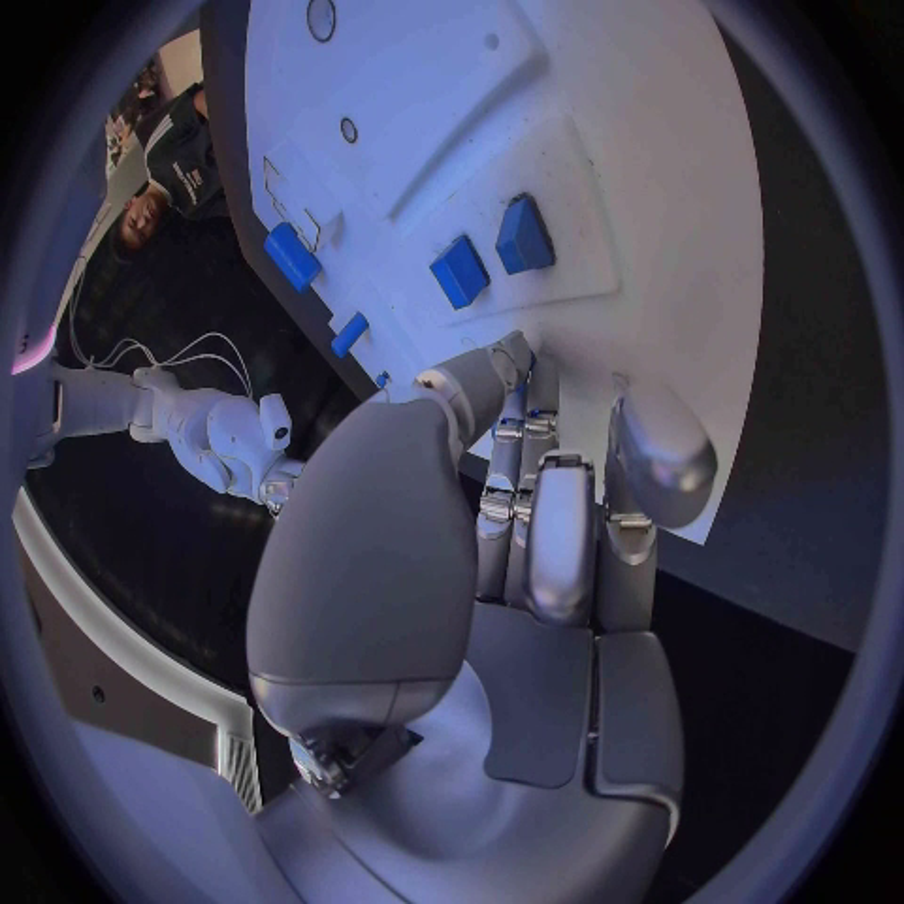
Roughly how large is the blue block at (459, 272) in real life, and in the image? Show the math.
True span ≈ 2.1 cm
Edges: (446, 249), (474, 296)
Apparent span = sqrt((474 - 446)^2 + (296 - 249)^2) = 55 px
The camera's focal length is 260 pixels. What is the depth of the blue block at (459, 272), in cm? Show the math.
Depth = focal length * true span / apparent span = 260 * 2.1 / 55 = 9.9 cm
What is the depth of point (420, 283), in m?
0.151
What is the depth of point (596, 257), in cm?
7.1
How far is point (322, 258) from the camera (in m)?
0.213
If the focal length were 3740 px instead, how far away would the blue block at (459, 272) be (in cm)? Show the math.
Depth = focal length * true span / apparent span = 3740 * 2.1 / 55 = 142.8 cm
